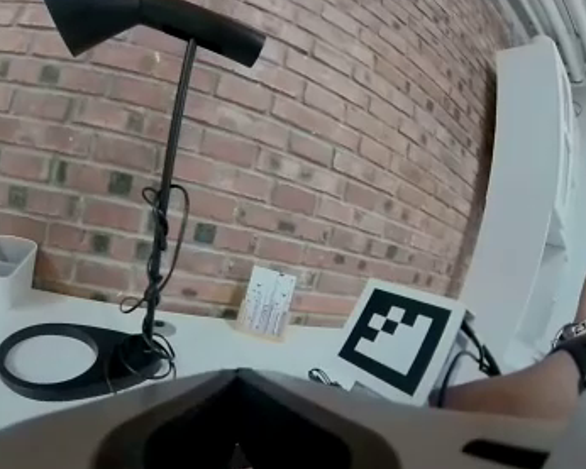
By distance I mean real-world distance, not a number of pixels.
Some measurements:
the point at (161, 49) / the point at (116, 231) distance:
0.358 m
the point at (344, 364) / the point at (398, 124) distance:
0.720 m
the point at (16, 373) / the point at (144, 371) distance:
0.156 m
